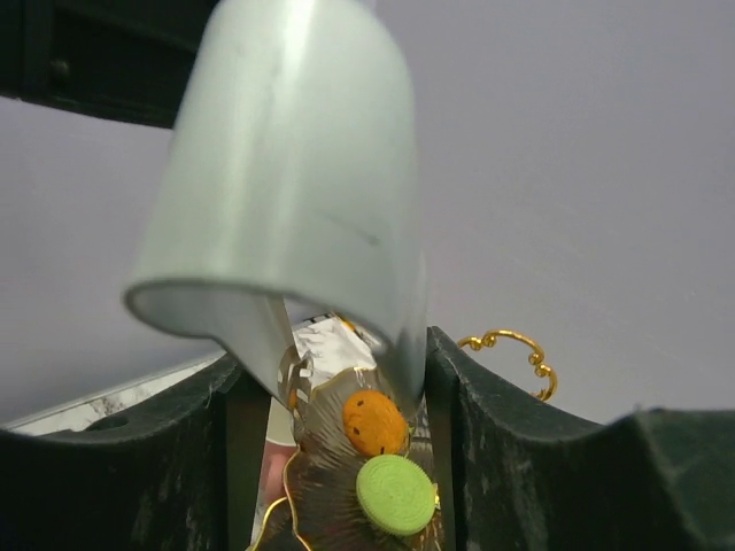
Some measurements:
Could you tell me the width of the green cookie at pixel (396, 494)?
approximately 4.4cm
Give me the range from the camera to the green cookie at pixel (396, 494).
approximately 23.8cm
